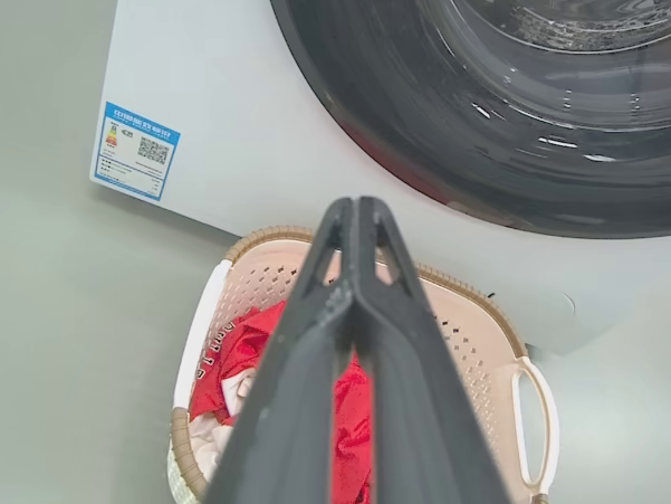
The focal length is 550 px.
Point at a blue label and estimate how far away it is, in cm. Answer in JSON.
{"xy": [136, 150], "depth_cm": 52.3}
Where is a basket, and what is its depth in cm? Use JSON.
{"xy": [486, 327], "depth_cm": 53.1}
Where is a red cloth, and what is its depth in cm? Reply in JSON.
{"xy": [235, 351], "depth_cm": 48.5}
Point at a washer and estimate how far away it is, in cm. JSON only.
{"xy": [191, 28], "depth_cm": 42.1}
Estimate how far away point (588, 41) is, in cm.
42.1
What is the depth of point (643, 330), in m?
0.899
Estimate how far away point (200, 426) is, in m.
0.468
